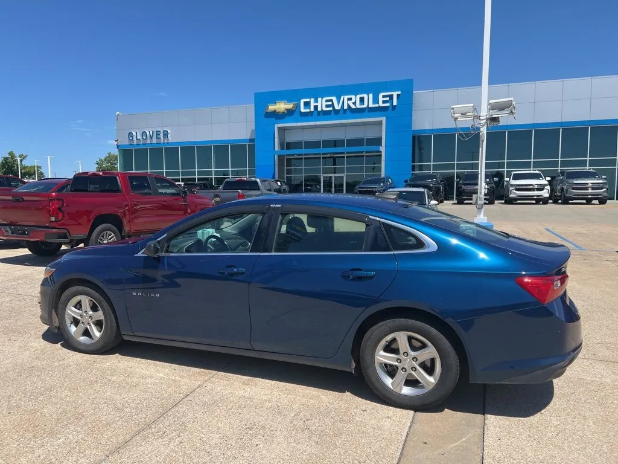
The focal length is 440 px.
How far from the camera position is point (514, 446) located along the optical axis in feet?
9.14

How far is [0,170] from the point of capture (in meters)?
76.4

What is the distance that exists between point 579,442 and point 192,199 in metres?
10.1

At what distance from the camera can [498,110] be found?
13.7 m

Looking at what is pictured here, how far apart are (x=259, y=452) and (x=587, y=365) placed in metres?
3.08

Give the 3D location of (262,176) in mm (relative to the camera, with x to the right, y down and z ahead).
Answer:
(-3744, -4420, 35156)

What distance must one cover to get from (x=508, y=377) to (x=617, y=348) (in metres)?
2.17

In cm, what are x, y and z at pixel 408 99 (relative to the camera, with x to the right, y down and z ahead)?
(707, -933, 3108)

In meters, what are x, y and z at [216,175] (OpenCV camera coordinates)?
(-7.99, -4.87, 37.88)

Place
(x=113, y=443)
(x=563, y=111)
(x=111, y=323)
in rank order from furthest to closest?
1. (x=563, y=111)
2. (x=111, y=323)
3. (x=113, y=443)

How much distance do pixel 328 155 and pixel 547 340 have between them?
32.3m

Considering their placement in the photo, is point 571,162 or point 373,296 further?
point 571,162

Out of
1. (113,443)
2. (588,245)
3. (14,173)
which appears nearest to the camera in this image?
(113,443)

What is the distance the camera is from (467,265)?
3.05 m

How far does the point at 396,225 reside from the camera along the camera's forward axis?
3334 millimetres

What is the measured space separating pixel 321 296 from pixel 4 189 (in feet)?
44.0

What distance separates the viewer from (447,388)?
309cm

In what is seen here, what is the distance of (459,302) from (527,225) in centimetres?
1304

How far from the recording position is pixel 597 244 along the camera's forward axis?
10711mm

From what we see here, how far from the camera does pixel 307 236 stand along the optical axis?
3.56 meters

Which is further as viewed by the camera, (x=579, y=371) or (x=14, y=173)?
(x=14, y=173)

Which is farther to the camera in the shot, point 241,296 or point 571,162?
point 571,162

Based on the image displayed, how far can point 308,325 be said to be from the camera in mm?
3393
